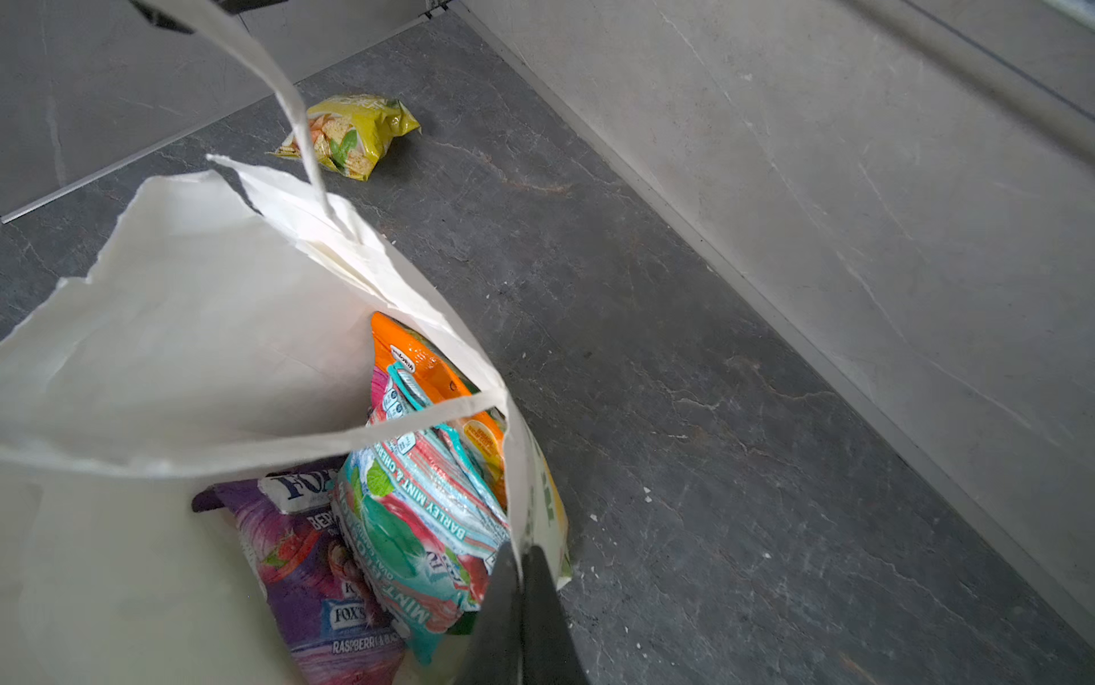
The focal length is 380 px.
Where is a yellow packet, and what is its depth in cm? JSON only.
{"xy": [355, 127], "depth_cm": 39.7}
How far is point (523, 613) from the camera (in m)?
0.069
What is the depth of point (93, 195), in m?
0.441
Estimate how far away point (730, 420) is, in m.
0.360
